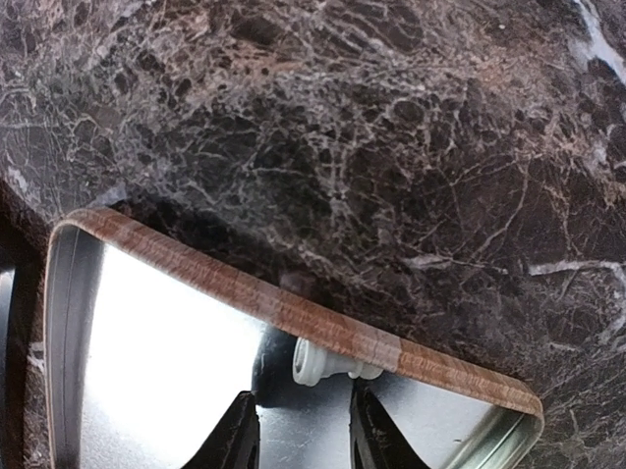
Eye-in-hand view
Input: depth from camera for the spot at pixel column 380, row 127
Use a full sentence.
Output: Along the camera's viewing axis, the spot at pixel column 380, row 127 is 0.083 m out.
Input: What's the depth to the spot at pixel column 244, row 448? Use a full sentence.
Output: The estimated depth of the spot at pixel column 244, row 448 from the camera is 0.074 m.
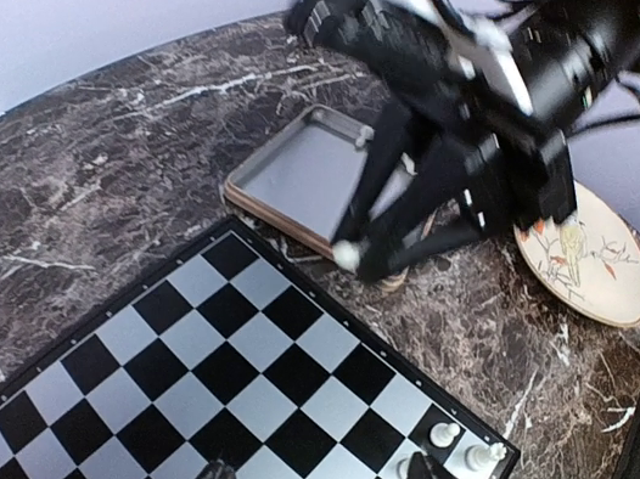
Input: depth from camera for the spot at pixel column 287, row 300
Use a full sentence.
Output: Along the camera's viewing axis, the spot at pixel column 287, row 300 is 0.286 m out.
Input: What's the depth to the spot at pixel column 293, row 105? Use a full sentence.
Output: The estimated depth of the spot at pixel column 293, row 105 from the camera is 0.460 m.
